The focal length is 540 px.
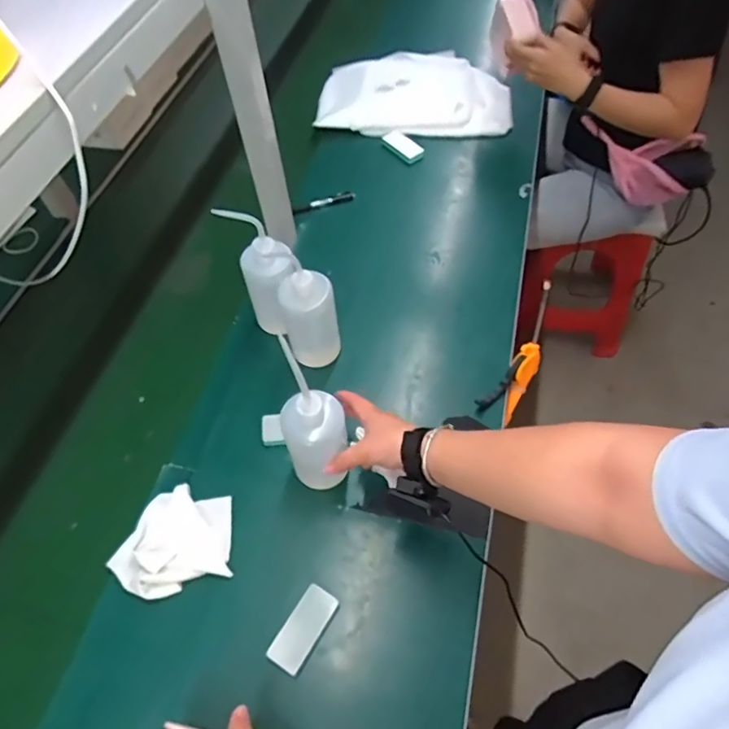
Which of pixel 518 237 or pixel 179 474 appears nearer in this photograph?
pixel 179 474

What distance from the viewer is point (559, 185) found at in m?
1.23

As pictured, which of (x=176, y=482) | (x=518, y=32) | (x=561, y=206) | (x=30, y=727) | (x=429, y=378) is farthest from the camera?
(x=561, y=206)

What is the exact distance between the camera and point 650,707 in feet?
0.88

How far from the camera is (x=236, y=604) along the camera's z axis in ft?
2.10

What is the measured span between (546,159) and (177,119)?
92.3 centimetres

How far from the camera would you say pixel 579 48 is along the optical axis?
1.14 metres

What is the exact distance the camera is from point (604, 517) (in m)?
0.40

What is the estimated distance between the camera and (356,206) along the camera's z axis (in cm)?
103.4

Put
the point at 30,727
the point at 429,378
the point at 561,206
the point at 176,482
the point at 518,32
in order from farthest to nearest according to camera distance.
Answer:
the point at 561,206, the point at 518,32, the point at 429,378, the point at 176,482, the point at 30,727

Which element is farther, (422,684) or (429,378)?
(429,378)

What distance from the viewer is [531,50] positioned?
3.144 ft

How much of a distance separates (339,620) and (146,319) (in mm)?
650

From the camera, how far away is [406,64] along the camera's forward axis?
116.5 cm

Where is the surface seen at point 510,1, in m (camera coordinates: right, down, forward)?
(0.261, -0.649, 0.967)

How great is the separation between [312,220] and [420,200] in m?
0.21

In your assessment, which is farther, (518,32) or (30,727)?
(518,32)

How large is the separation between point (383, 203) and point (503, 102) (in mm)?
396

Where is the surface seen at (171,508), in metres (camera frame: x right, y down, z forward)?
(-0.249, 0.186, 0.696)

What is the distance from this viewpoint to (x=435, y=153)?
3.584ft

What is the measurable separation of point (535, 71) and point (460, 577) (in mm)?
885

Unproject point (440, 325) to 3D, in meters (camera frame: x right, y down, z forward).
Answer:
(0.128, -0.066, 0.909)

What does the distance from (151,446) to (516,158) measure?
2.839 feet
